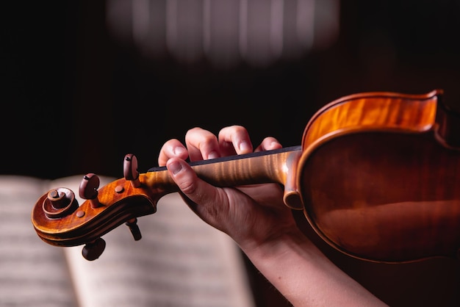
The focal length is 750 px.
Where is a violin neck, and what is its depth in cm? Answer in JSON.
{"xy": [235, 171], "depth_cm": 59.1}
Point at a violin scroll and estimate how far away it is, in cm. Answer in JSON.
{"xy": [95, 210], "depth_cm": 59.7}
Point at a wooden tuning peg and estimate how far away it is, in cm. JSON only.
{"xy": [90, 189], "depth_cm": 57.8}
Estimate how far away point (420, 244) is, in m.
0.561
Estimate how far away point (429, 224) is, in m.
0.551
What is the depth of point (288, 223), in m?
0.680
